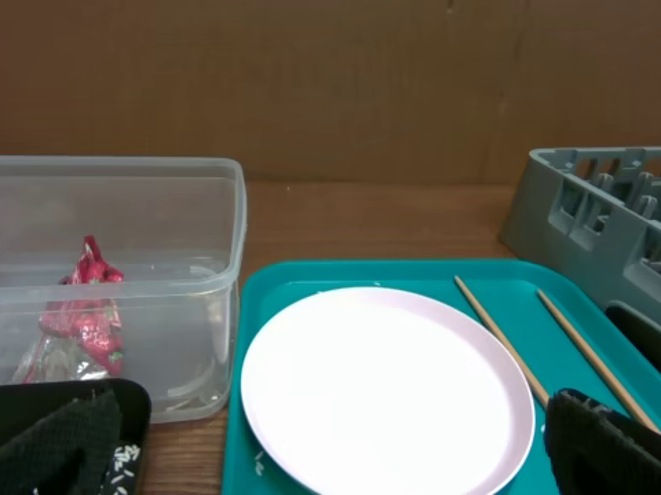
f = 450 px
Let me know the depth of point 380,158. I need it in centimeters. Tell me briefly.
The camera is 61.5 cm from point 380,158.
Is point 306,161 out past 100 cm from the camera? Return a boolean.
false
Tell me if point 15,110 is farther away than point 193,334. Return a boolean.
true
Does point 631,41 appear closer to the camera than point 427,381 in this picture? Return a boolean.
false
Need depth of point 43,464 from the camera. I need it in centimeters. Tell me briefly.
Somewhere near 7.2 cm.
